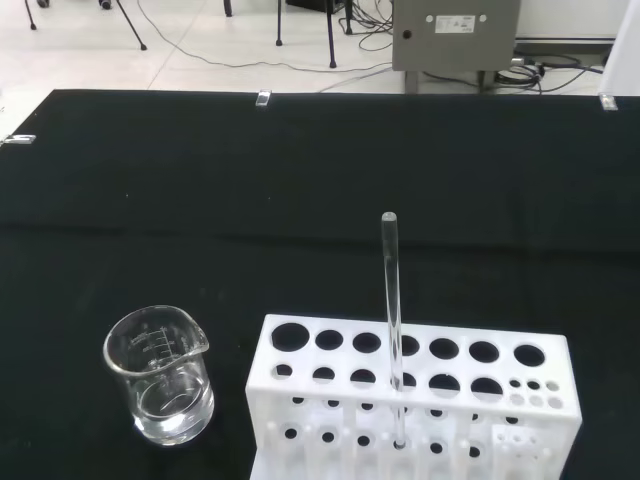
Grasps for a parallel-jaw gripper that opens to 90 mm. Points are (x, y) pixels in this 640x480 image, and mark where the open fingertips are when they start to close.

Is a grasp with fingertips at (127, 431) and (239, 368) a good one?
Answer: No

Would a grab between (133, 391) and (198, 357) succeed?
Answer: No

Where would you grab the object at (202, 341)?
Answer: [[101, 385], [215, 338]]

